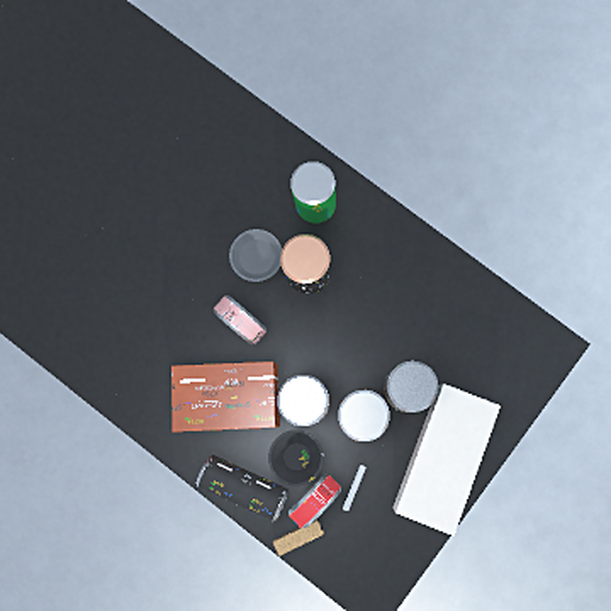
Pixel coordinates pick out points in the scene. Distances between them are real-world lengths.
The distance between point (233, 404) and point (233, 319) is 12.6 centimetres.
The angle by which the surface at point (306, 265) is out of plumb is 90°.
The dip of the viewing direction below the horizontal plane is 82°.
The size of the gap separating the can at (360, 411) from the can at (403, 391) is 0.8 centimetres.
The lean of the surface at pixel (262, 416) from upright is 90°.
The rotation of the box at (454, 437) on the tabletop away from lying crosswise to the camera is 68°.
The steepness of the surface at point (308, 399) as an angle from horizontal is 0°.
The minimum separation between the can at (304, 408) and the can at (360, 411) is 1.7 centimetres.
